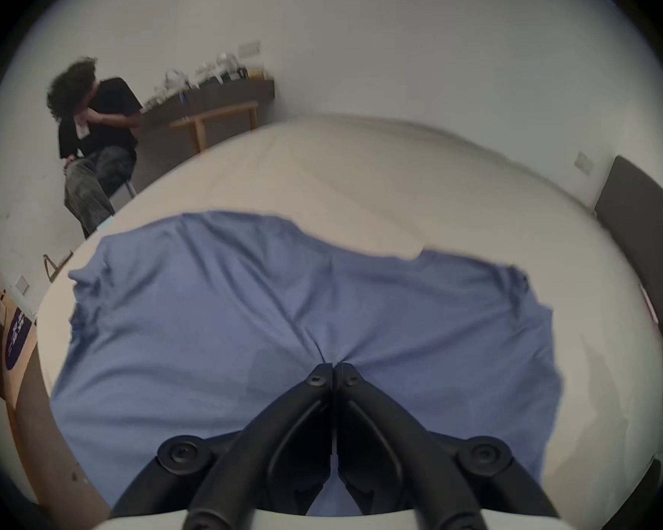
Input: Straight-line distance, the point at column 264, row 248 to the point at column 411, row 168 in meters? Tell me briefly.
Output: Around 0.397 m, point to point.
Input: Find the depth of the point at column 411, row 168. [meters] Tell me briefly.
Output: 0.445 m, roughly.
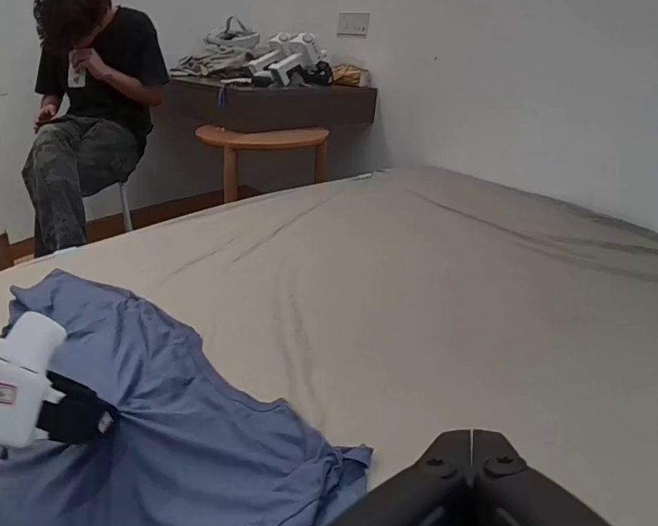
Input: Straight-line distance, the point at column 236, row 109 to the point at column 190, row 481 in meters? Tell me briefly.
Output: Around 1.197 m, point to point.
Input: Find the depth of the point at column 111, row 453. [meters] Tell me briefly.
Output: 0.436 m, roughly.
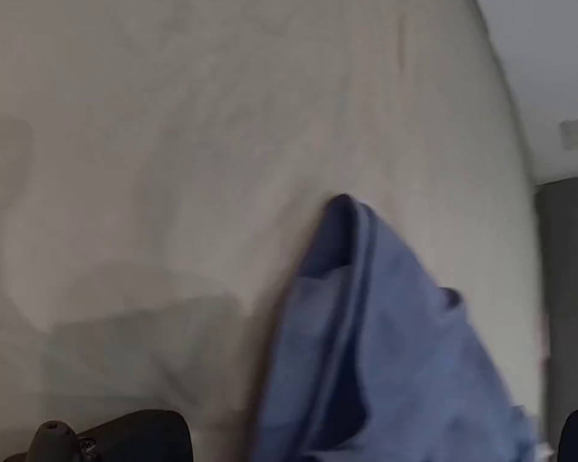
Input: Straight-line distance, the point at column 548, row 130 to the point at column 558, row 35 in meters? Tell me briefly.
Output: Around 0.482 m, point to point.
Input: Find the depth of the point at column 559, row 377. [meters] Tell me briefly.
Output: 0.855 m, roughly.
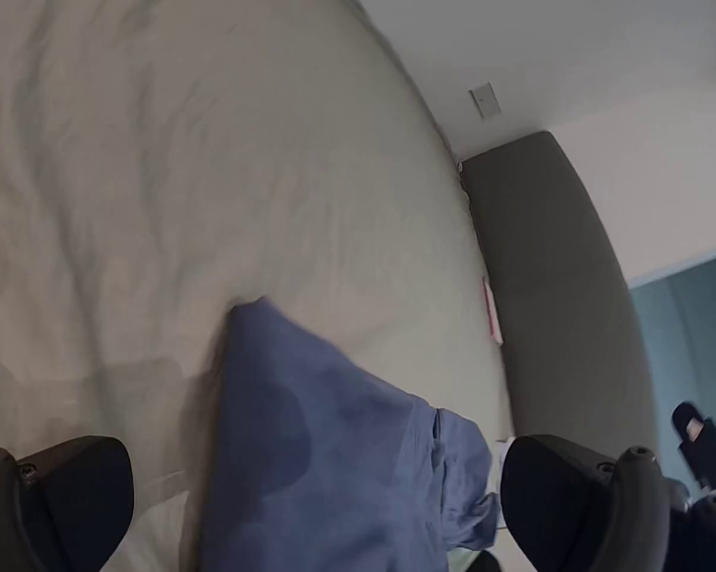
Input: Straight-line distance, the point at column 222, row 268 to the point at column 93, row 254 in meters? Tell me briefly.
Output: Around 0.067 m, point to point.
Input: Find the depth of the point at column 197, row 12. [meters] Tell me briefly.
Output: 0.188 m, roughly.
